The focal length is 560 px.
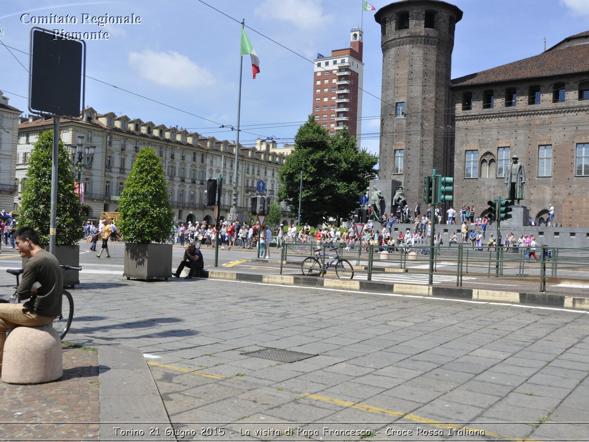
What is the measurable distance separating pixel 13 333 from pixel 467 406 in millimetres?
4172

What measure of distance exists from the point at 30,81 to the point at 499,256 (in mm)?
14367

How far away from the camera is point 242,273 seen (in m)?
17.0

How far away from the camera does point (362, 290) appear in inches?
589

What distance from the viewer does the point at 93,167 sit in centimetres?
6993

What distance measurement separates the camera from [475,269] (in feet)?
54.6

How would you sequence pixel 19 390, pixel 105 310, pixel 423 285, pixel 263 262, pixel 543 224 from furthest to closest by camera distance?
pixel 543 224 → pixel 263 262 → pixel 423 285 → pixel 105 310 → pixel 19 390

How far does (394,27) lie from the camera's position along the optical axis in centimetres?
5064

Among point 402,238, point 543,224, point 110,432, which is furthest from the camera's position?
point 543,224

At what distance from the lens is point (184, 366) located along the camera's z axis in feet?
20.0

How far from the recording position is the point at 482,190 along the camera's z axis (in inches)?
1997

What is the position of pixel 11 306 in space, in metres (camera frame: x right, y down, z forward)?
(-2.69, 0.82, 5.32)

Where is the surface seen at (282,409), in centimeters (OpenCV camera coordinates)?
(-10, 159, 468)

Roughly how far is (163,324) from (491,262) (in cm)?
1155

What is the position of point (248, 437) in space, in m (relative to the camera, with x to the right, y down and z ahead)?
(-0.33, 1.57, 4.04)

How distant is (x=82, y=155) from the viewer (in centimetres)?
3422

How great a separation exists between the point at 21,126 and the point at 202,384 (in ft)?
252

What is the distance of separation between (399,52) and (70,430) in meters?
50.6

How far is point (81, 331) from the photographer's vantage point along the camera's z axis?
791 centimetres

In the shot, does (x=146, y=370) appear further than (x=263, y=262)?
No

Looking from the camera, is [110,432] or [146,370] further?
[146,370]

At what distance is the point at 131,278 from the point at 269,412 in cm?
1162

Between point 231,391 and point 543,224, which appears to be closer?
point 231,391
